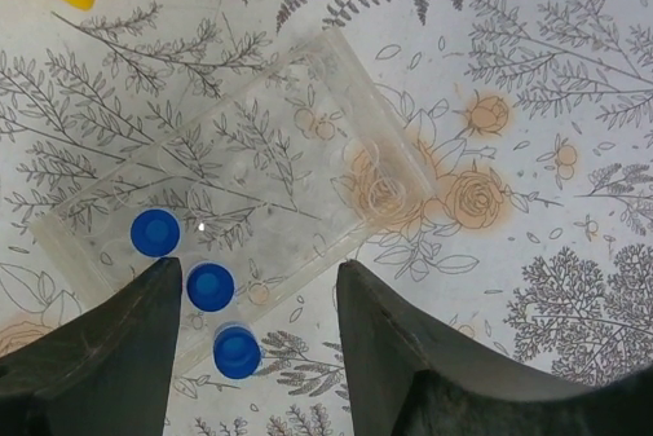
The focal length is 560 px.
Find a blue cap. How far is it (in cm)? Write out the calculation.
Pixel: (154, 229)
Edge pixels: (131, 232), (180, 232)
Size in pixels = 180 − 131 = 49 px
Physical size ≈ 1.3 cm
Depth = focal length × physical size ÷ size in pixels = 560 × 1.3 ÷ 49 = 14.9 cm
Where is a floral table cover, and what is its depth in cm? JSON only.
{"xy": [569, 20], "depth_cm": 26.4}
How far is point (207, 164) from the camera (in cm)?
23.5
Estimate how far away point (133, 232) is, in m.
0.149
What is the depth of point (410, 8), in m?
0.251
